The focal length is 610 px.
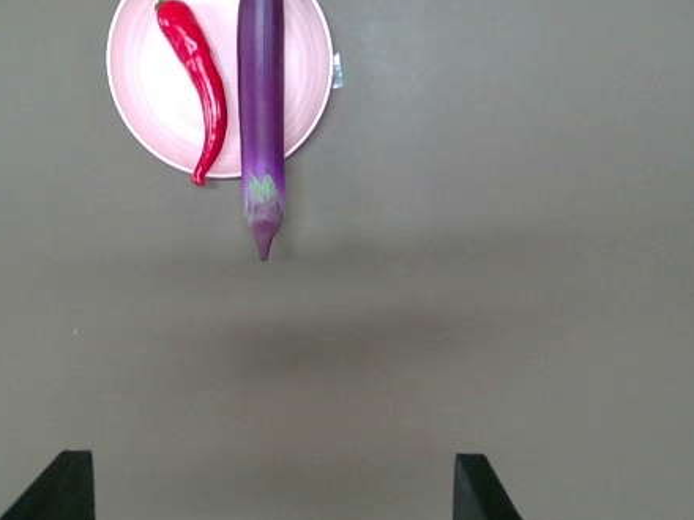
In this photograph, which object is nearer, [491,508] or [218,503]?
[491,508]

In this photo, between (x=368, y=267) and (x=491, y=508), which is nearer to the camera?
(x=491, y=508)

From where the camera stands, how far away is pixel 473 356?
599 millimetres

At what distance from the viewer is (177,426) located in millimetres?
610

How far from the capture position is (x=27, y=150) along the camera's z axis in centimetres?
55.4

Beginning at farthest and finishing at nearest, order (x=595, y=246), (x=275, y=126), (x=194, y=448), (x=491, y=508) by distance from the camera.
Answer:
(x=194, y=448) > (x=595, y=246) > (x=275, y=126) > (x=491, y=508)

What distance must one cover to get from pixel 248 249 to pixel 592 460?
15.61 inches

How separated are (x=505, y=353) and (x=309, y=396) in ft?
0.634

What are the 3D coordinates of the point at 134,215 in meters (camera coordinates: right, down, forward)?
(-0.201, -0.043, 0.568)

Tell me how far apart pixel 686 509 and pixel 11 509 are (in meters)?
0.683

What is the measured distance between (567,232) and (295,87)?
283 mm

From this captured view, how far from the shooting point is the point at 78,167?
21.97 inches

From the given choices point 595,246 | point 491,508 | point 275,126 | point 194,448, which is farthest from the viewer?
point 194,448

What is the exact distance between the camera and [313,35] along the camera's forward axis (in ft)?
1.725

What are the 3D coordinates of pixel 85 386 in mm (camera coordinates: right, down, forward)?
(-261, 127, 601)

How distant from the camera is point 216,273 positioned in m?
0.580

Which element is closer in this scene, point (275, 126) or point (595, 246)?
point (275, 126)

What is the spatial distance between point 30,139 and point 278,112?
24.1 centimetres

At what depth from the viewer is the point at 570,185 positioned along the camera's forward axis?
1.859 ft

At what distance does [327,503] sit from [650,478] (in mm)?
321

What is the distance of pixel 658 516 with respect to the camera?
63.4 centimetres

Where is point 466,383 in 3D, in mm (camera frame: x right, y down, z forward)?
(114, 119, 604)

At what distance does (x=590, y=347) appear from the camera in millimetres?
598
